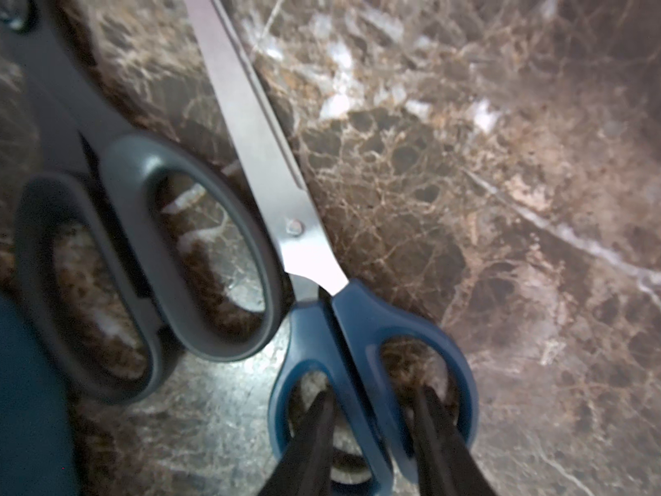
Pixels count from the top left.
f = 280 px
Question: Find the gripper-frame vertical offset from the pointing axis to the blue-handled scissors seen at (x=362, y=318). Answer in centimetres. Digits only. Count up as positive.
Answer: 3.3

